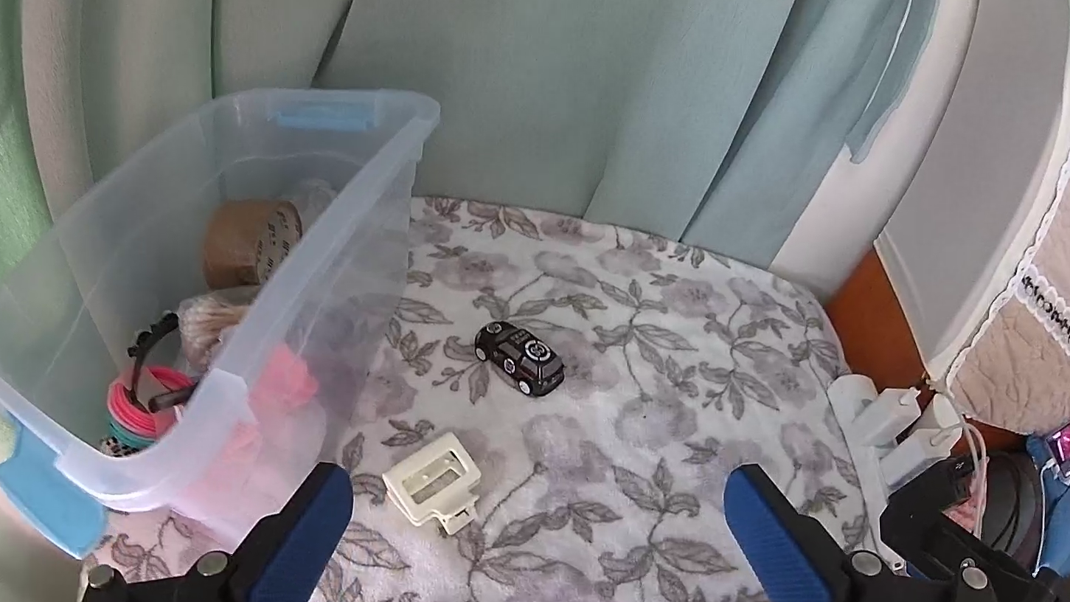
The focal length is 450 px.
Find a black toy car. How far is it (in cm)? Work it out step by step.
Position in the image: (523, 355)
Endpoints: (482, 327), (557, 386)
Apparent size = √((557 - 482)² + (386 - 327)²) = 95 px
Physical size ≈ 7.2 cm
Distance from the camera = focal length · physical size / apparent size = 450 · 7.2 / 95 = 34.1 cm
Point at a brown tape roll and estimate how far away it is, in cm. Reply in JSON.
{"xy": [248, 236], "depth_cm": 28.7}
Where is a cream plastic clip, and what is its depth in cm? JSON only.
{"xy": [436, 479], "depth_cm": 25.6}
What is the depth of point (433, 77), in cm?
33.7
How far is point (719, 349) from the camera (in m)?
0.39
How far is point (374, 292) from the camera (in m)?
0.30
